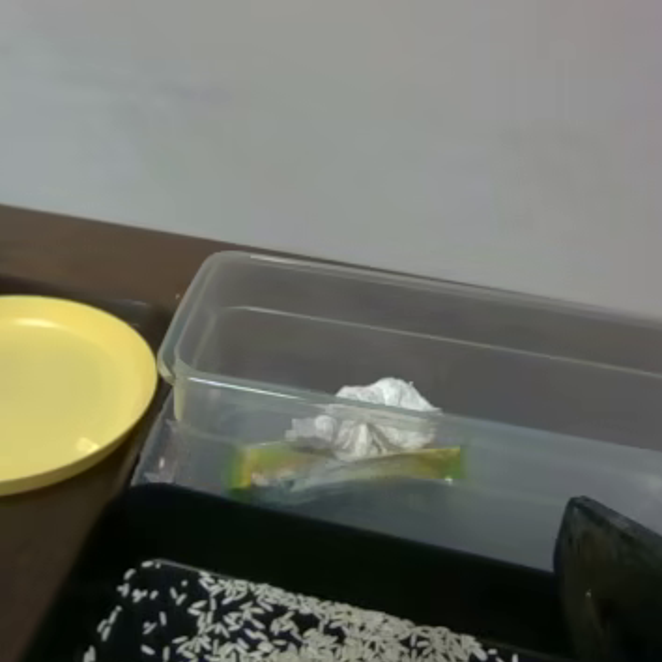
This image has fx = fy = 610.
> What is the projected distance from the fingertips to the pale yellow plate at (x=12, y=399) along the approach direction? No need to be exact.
0.24 meters
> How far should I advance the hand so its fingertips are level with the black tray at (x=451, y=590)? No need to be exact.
0.11 meters
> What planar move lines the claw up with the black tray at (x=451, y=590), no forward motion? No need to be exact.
right 0.08 meters and down 0.13 meters
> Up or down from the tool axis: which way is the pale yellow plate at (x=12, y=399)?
down
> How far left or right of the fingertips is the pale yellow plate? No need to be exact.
left 0.14 meters
